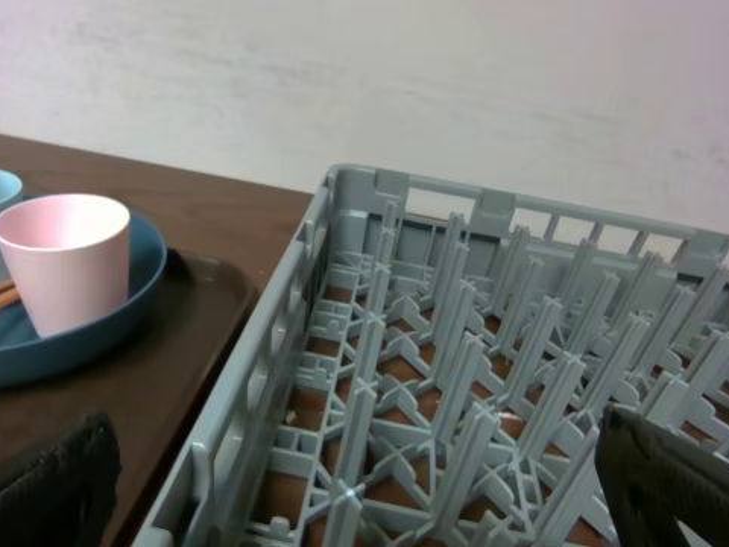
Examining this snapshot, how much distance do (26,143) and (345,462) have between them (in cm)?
61.7

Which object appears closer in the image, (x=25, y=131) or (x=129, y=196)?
(x=129, y=196)

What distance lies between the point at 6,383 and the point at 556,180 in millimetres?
544

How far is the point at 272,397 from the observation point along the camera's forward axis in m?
0.26

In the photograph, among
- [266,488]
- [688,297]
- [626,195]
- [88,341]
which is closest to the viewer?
[266,488]

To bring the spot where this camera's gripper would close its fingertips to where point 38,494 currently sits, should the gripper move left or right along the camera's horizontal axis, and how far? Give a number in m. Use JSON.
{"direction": "left", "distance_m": 0.044}

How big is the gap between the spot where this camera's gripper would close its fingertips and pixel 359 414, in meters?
0.15

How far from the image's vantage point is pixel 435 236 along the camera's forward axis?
1.440ft

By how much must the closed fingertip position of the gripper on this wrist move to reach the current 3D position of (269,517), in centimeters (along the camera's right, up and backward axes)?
(-4.4, -8.9, -15.3)

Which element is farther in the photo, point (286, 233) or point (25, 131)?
point (25, 131)

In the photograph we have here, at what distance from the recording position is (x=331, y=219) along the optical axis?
41.0 centimetres

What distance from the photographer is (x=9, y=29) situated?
558 millimetres

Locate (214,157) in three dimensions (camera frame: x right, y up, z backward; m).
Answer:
(-0.186, 0.144, -0.605)

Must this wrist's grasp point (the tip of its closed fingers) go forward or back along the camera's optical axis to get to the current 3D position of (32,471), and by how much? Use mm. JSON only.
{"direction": "back", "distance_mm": 25}

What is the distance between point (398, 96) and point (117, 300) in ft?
1.22

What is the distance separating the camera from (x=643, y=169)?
0.55 meters

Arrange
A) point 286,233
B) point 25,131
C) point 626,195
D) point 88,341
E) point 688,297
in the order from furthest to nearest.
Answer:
1. point 25,131
2. point 626,195
3. point 286,233
4. point 688,297
5. point 88,341

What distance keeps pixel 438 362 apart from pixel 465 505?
0.10m

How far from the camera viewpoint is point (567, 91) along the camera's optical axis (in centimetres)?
52.2

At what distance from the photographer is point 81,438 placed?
0.269ft

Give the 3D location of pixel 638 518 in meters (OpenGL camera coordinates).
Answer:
(0.047, -0.042, -0.085)

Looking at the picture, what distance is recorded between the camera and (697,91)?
0.51m

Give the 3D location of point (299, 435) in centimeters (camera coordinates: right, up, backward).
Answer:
(-3.7, -9.2, -27.9)

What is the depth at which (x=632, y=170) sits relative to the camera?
21.76 inches

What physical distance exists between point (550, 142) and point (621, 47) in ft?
0.36

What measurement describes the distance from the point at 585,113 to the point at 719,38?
0.426 feet

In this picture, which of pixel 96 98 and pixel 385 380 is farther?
pixel 96 98
